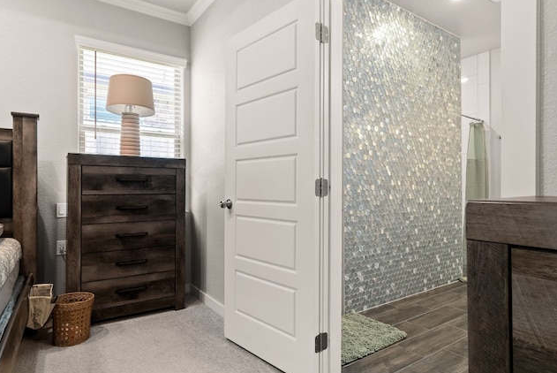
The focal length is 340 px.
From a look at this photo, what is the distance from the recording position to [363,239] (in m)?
2.84

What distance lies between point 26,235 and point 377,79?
2.90 meters

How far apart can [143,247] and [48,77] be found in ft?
5.22

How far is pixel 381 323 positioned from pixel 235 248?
1.25 m

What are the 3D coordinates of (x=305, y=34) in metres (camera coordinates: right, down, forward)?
(0.14, -0.78, 1.75)

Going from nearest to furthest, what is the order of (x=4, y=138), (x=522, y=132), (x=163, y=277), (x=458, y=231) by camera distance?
(x=522, y=132)
(x=4, y=138)
(x=163, y=277)
(x=458, y=231)

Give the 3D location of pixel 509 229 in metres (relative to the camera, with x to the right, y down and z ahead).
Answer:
(0.37, 0.07, 0.54)

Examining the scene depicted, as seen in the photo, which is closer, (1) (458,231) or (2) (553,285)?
(2) (553,285)

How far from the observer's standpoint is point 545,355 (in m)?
0.50

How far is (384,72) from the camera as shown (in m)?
2.99

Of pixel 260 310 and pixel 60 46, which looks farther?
pixel 60 46

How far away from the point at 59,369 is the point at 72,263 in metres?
0.75

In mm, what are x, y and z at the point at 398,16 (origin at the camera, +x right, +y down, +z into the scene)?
(1093, -1548, 3107)

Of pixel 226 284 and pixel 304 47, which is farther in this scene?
pixel 226 284

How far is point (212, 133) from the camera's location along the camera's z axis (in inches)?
117

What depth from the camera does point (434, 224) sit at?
3.45 meters

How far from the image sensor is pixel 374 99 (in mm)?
2915

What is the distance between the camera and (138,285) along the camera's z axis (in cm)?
267

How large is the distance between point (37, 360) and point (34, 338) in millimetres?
373

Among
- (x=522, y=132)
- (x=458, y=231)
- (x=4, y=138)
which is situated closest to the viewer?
(x=522, y=132)

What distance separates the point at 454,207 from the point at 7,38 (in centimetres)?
433

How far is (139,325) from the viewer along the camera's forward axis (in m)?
2.51

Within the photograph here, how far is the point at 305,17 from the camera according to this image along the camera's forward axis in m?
1.75
